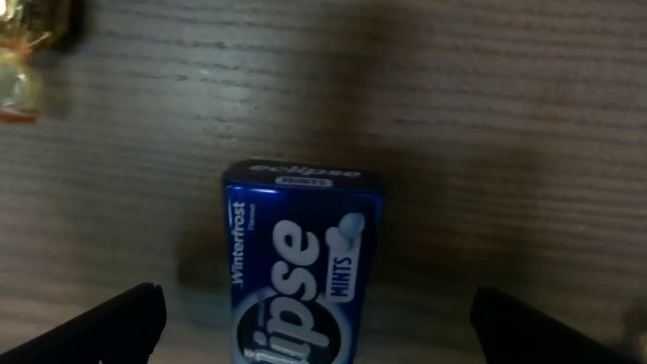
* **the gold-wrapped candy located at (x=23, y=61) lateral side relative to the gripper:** left
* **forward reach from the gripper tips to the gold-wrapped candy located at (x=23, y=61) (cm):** 1.5
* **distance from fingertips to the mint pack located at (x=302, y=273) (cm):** 2.2
